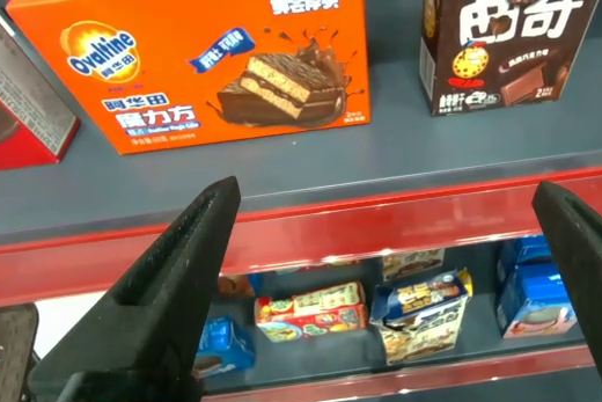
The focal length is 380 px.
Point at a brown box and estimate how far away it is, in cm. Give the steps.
Position in the image: (503, 52)
Endpoints: (420, 57), (574, 57)
Span in pixels = 574 - 420 = 154 px
True span ≈ 9.6 cm
Distance from the camera = focal length × true span / span in pixels = 380 × 9.6 / 154 = 23.7 cm
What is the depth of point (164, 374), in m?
0.076
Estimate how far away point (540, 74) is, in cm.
24.6
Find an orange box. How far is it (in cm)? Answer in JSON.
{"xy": [206, 70], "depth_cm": 21.3}
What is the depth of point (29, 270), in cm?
22.3
